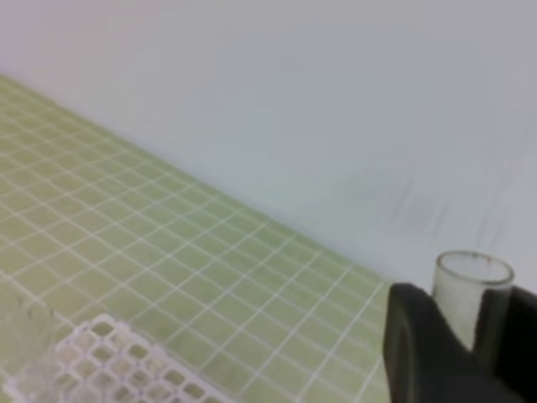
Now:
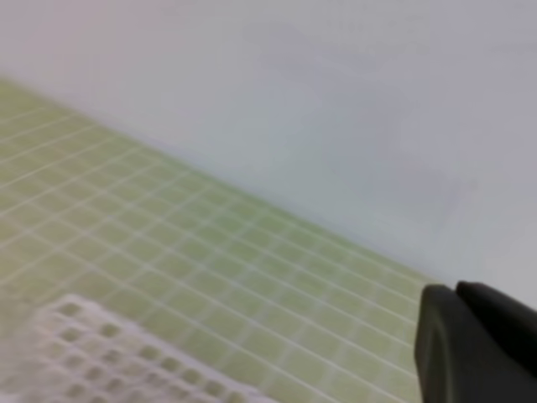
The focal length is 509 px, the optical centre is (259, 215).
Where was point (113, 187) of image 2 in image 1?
[151, 210]
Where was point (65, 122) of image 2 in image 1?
[111, 145]
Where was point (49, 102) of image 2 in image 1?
[97, 125]
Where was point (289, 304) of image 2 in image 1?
[312, 333]
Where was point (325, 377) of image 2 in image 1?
out of view
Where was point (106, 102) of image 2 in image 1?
[149, 128]
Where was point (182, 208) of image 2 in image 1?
[215, 233]
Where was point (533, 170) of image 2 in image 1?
out of view
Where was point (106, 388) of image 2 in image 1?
out of view
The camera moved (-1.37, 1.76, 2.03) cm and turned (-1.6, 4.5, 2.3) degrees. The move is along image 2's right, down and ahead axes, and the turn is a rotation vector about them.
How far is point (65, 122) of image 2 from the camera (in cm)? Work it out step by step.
Same point in image 1: (111, 145)
Lens distortion: small
Without the rotation = (111, 145) rotated by (1.6, -4.5, -2.3) degrees = (63, 135)
Disparity in y = 135 − 122 = 13 px
Pixels from centre = 135 − 215 = -80 px
Depth = (focal length × move down − pixels from centre × move ahead) ÷ disparity = (509 × 1.76 − (-80) × 2.03) ÷ 13 = (895.84 − (-162.4)) ÷ 13 = 1058.24 ÷ 13 = 81.4 cm
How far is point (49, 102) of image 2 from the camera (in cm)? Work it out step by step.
Same point in image 1: (97, 125)
Lens distortion: small
Without the rotation = (97, 125) rotated by (1.6, -4.5, -2.3) degrees = (47, 115)
Disparity in y = 115 − 102 = 13 px
Pixels from centre = 115 − 215 = -100 px
Depth = (focal length × move down − pixels from centre × move ahead) ÷ disparity = (509 × 1.76 − (-100) × 2.03) ÷ 13 = (895.84 − (-203)) ÷ 13 = 1098.84 ÷ 13 = 84.5 cm
